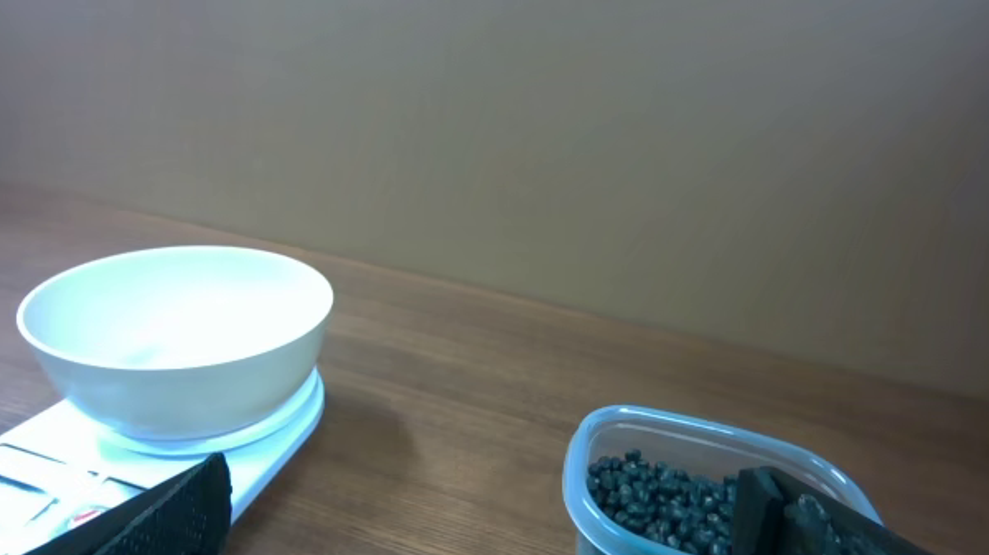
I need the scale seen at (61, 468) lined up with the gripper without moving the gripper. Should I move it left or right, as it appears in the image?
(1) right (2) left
1
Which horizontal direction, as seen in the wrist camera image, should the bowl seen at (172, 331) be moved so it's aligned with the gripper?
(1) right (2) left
1
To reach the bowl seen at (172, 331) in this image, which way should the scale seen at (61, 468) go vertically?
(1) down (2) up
2
